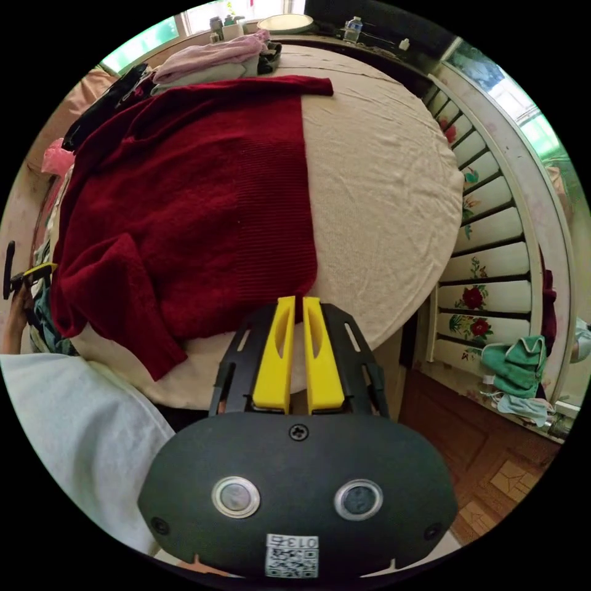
Find the depth of the surface at (x=181, y=202). Measure in meters. Number only.
=> 0.153
Say the depth of the surface at (x=212, y=300). Measure in meters. Number only.
=> 0.158
Estimate, in the real 3D scene, the distance from the surface at (x=181, y=202) to the surface at (x=212, y=300). Measure in meters. Number only.
=> 0.124
